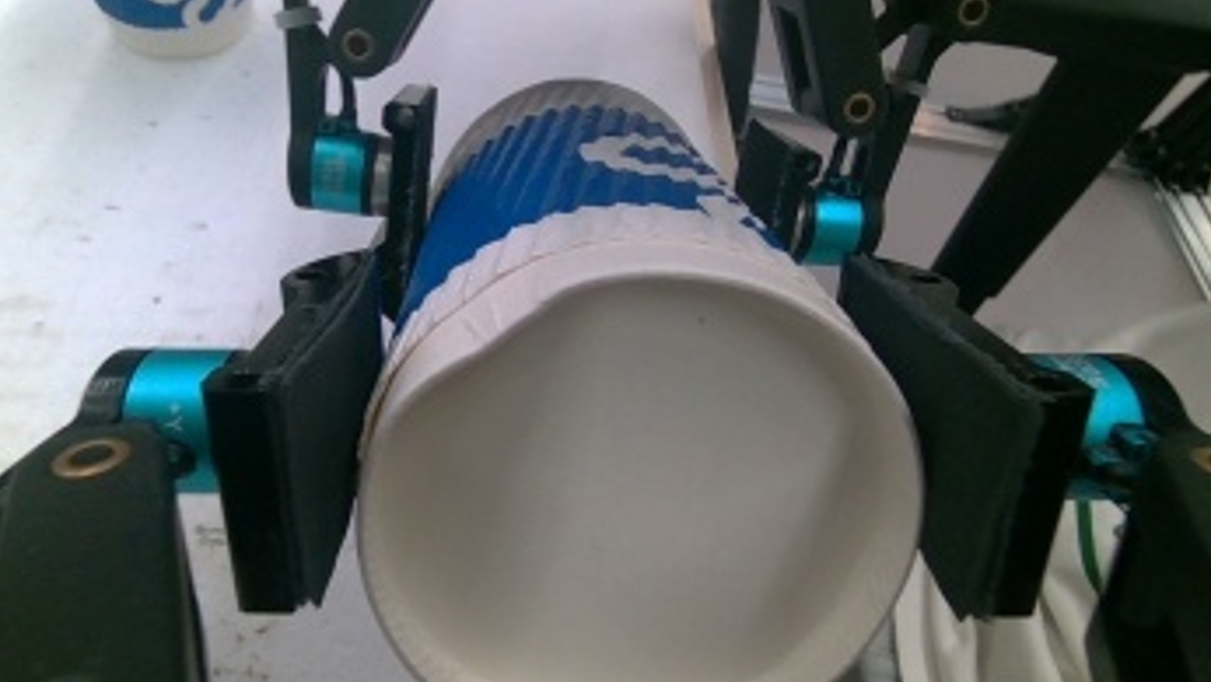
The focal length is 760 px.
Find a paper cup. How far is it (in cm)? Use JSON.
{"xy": [638, 494], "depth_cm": 7.9}
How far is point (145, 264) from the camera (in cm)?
25.7
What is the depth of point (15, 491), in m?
0.062
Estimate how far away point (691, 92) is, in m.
0.335
